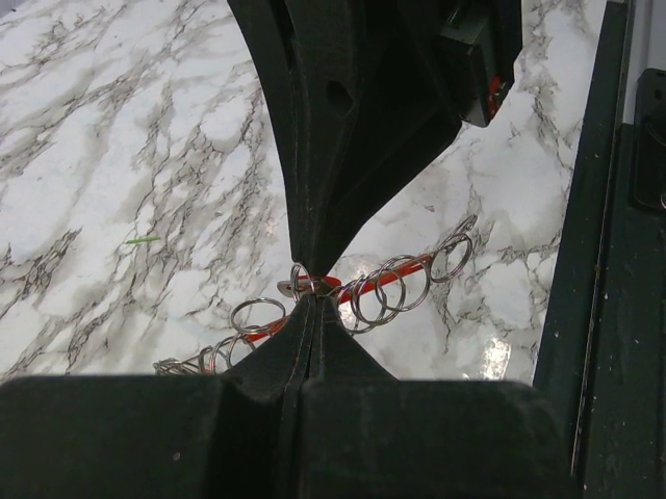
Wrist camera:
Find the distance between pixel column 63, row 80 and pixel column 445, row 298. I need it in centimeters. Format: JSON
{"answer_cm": 47.3}
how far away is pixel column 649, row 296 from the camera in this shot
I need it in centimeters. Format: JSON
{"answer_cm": 30.7}
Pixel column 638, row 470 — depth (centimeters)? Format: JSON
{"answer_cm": 24.8}
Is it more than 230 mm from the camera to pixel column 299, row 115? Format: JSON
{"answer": false}
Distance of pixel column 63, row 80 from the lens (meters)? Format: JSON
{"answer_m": 0.452}
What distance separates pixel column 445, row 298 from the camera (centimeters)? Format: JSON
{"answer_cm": 30.8}
